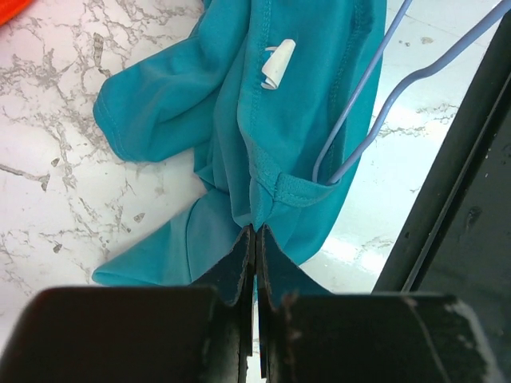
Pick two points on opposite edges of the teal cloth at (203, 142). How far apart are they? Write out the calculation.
Real size ≈ 19.8 cm
Endpoints: (108, 142), (359, 142)
Apparent size = 359 - 108 = 251 px
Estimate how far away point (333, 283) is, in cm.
27.8
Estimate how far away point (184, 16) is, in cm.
25.6
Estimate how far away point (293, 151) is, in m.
0.173
